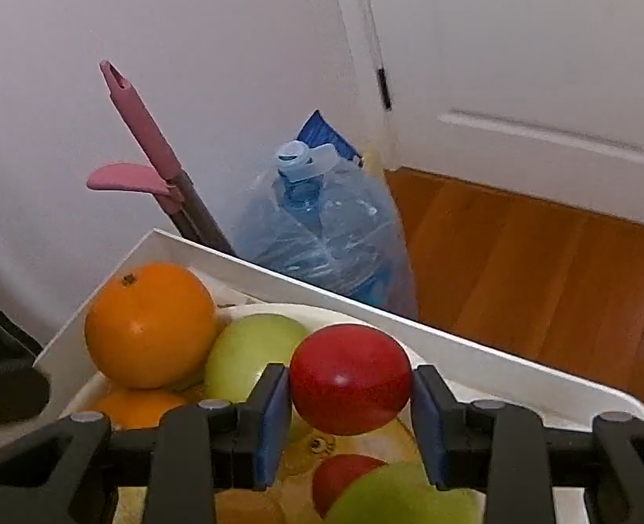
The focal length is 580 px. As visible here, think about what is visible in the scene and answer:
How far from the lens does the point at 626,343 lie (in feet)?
3.444

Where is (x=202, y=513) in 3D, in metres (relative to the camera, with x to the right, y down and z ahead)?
(-0.015, 0.031, 0.067)

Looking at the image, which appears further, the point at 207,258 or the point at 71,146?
the point at 71,146

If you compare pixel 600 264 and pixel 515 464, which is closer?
pixel 515 464

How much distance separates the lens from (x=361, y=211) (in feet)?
2.928

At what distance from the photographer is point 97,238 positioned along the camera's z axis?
0.876 m

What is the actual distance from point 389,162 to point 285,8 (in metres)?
0.560

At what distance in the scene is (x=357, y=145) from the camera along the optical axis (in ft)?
4.680

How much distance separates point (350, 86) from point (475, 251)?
48.1cm

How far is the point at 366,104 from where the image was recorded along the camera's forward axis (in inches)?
54.76

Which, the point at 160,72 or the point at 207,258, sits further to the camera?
the point at 160,72

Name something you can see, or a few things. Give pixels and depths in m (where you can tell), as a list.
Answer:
- red apple (351, 380): 0.135 m
- bowl (89, 394)
- orange (149, 325): 0.226 m
- water jug (324, 237)

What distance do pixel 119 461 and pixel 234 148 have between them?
1.033 meters

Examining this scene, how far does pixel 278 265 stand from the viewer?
0.896 m

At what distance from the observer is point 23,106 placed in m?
0.700

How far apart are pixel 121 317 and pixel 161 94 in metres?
0.757

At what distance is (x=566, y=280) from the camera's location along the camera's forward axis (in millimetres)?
1187

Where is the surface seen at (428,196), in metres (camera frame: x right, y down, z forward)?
(0.266, -0.165, 1.447)
